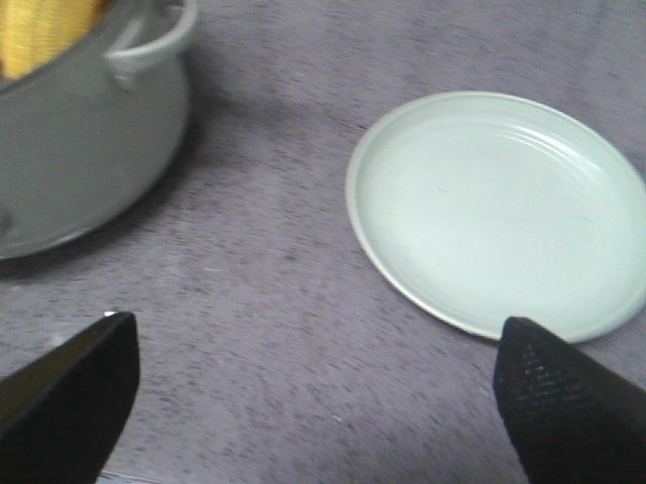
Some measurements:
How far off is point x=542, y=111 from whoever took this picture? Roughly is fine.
38 centimeters

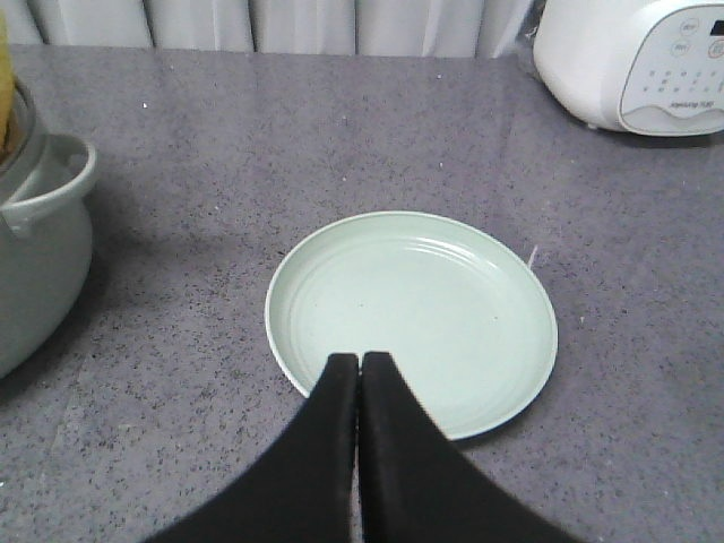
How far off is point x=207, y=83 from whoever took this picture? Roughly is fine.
65 centimeters

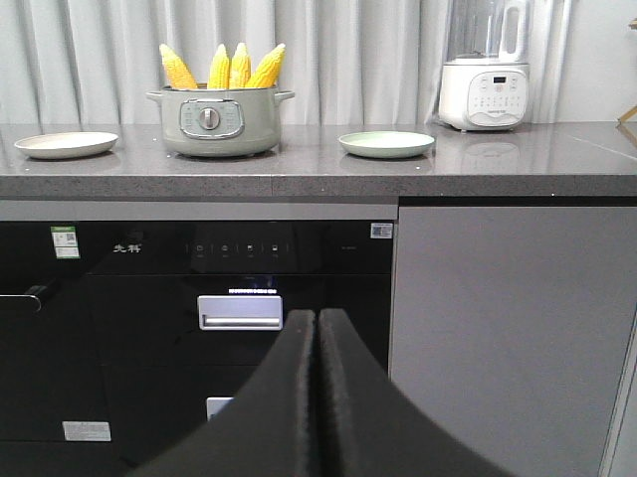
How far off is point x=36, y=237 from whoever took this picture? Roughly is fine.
91 centimeters

